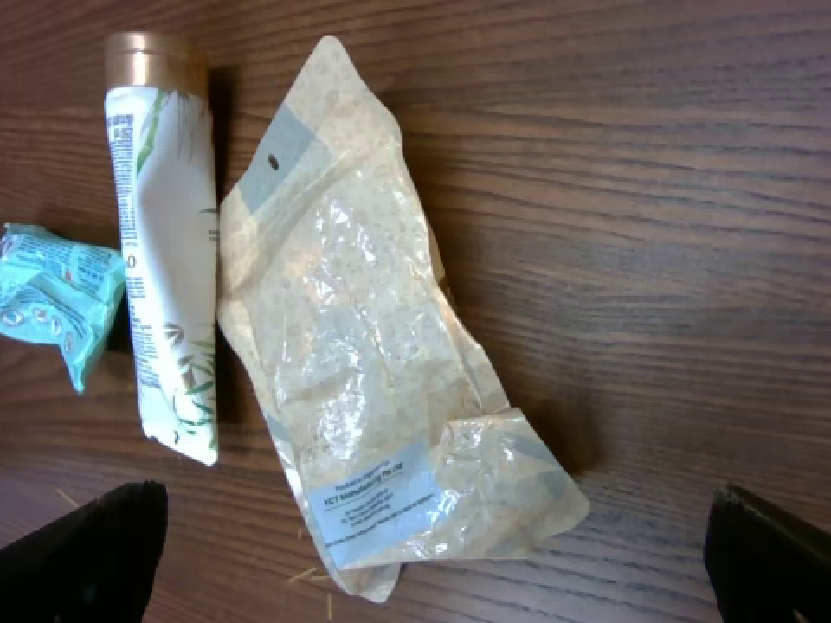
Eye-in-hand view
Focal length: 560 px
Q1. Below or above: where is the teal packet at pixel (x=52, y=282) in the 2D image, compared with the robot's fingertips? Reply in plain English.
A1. The teal packet at pixel (x=52, y=282) appears above the robot's fingertips in the 2D image.

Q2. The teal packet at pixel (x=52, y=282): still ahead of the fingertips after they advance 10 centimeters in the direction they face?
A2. Yep

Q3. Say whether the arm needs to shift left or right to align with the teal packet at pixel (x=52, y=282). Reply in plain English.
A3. From the hand's current position, the teal packet at pixel (x=52, y=282) is to the left.

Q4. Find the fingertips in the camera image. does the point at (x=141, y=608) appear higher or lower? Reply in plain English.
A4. In the camera image, the point at (x=141, y=608) appears lower than the fingertips.

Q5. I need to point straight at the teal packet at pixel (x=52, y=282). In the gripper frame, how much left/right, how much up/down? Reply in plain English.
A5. The sideways and vertical offset from the gripper's axis to the teal packet at pixel (x=52, y=282) is 22.6 centimeters left and 5.2 centimeters down.

